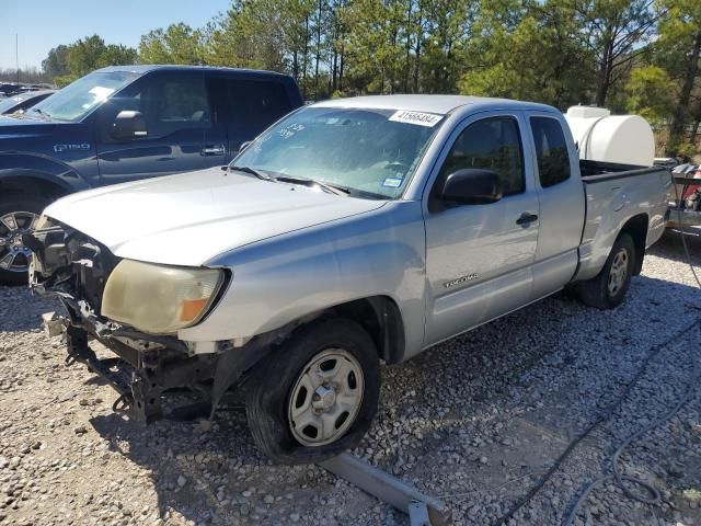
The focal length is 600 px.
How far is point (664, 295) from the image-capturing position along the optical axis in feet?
20.5

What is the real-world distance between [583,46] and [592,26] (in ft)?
1.84

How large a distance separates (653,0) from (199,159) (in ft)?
39.6

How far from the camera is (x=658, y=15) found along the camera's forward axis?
13492 millimetres

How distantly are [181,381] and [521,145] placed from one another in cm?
272

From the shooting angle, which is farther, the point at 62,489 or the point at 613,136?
the point at 613,136

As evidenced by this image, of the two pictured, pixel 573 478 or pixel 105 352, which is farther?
pixel 105 352

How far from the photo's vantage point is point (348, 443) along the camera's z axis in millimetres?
3051

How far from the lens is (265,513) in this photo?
8.98 feet

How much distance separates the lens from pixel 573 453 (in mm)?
3295

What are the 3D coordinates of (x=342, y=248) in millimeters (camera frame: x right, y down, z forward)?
(-39, -70, 2801)

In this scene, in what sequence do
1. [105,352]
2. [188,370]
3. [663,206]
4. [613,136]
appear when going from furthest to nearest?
[613,136], [663,206], [105,352], [188,370]

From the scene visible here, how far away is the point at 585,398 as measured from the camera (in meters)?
3.92

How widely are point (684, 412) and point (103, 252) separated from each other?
3.57 m

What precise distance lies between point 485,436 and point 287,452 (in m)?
1.23

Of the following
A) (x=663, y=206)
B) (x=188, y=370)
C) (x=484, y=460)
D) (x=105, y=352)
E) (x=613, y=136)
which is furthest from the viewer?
(x=613, y=136)

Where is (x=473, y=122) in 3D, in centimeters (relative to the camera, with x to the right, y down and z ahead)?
(75, -86, 363)

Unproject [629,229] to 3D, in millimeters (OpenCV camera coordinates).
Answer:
(2659, -319, 5680)

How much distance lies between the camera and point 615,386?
412cm

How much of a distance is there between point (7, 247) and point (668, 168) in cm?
639

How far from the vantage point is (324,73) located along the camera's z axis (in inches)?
1022

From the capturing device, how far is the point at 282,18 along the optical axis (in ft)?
83.8

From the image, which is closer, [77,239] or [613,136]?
[77,239]
